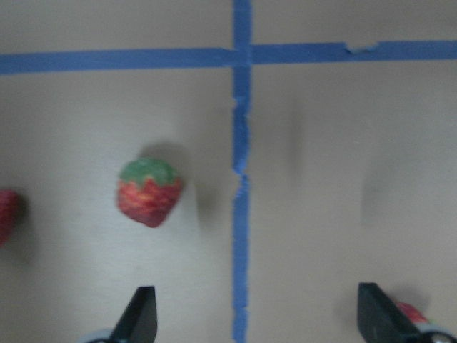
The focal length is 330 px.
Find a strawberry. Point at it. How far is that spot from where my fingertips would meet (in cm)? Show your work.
Where the fingertips would meet: pixel (254, 292), depth: about 16.0 cm
Strawberry: pixel (150, 185), depth: about 15.6 cm
Forward = object depth - fingertip depth = 15.6 - 16.0 = -0.4 cm
Right of the fingertips: about -4.9 cm
Down from the fingertips: about -5.2 cm
Straight-line distance = sqrt(forward^2 + right^2 + down^2) = sqrt((-0.4)^2 + (-4.9)^2 + (-5.2)^2) = 7.2 cm
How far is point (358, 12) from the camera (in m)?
0.166
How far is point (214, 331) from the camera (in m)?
0.207
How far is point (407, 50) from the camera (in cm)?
17.1
